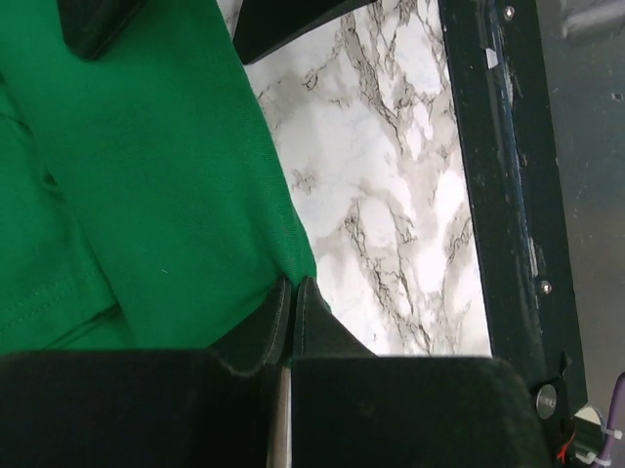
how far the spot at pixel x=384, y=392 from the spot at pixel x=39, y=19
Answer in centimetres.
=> ~17.2 cm.
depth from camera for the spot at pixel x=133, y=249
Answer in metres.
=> ~0.150 m.
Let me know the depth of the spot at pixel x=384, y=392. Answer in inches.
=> ~1.2 in.
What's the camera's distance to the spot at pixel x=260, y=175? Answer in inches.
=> ~5.4 in.
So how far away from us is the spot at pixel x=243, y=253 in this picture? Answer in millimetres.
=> ~143 mm.
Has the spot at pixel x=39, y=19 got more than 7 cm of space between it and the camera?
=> Yes.
